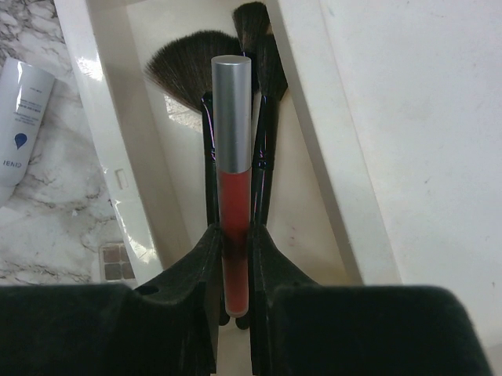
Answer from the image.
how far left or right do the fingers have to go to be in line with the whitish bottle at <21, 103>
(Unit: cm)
23.1 cm to the left.
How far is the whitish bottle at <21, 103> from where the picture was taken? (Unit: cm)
31.1 cm.
